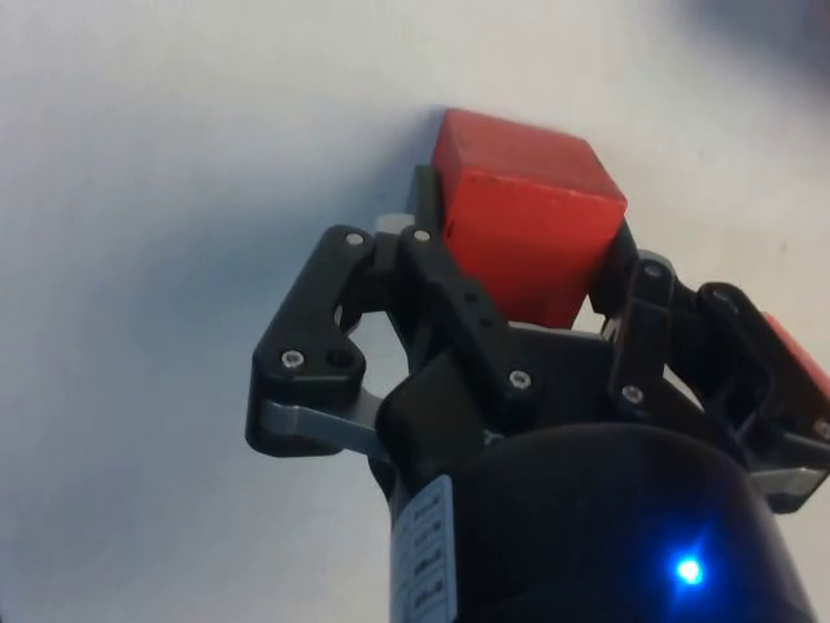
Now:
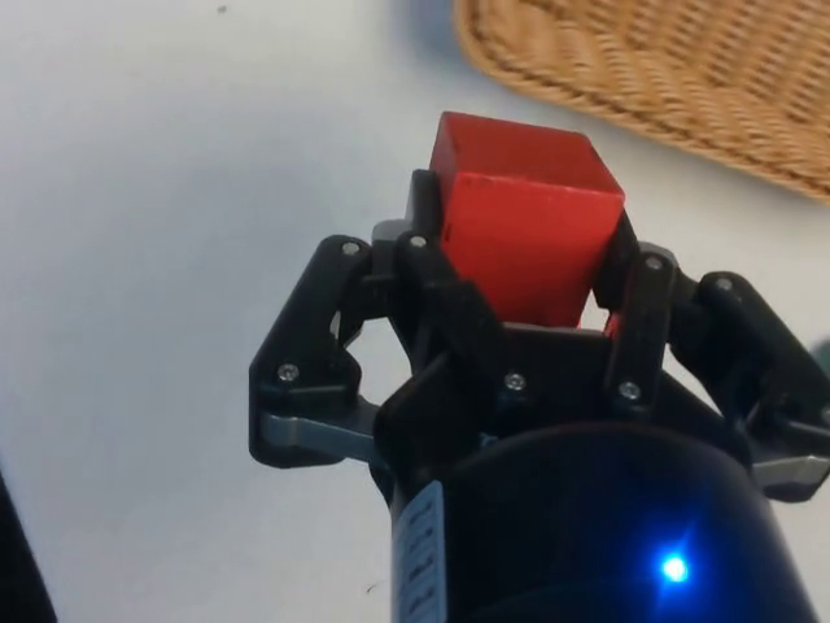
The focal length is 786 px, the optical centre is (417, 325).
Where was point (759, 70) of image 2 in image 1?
out of view
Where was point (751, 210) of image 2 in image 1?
out of view
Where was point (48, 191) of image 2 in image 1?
[99, 175]
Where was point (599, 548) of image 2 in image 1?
on the gripper
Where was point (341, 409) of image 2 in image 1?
moved
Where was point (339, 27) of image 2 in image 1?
out of view
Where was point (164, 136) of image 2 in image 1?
[290, 108]
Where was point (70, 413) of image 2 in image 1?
[89, 483]
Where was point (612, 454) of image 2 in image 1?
on the gripper
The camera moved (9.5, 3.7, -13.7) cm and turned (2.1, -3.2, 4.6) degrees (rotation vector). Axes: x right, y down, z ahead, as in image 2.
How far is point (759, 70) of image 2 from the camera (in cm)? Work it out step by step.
In image 1: out of view, so can't triangulate
Depth ≈ 40.4 cm
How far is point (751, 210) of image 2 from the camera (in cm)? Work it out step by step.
In image 1: out of view, so can't triangulate
Depth ≈ 45.5 cm
